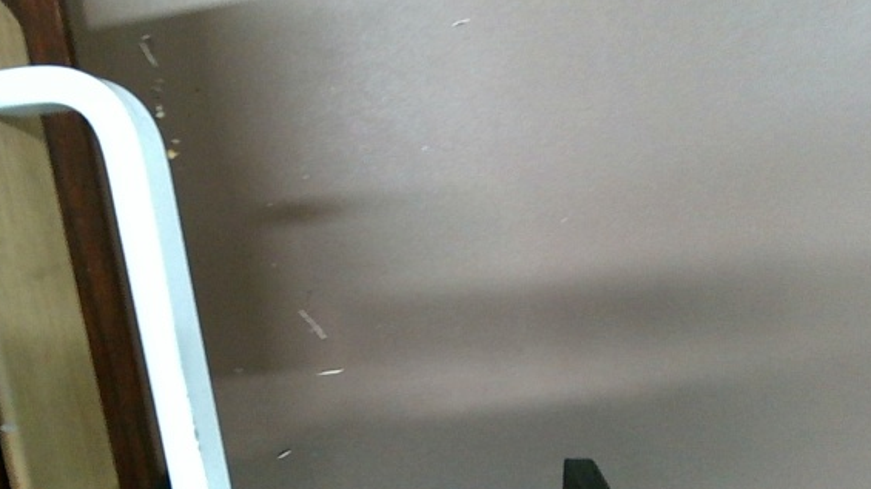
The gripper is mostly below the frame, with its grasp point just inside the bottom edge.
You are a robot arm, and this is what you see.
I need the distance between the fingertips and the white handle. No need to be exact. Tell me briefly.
Approximately 5 inches.
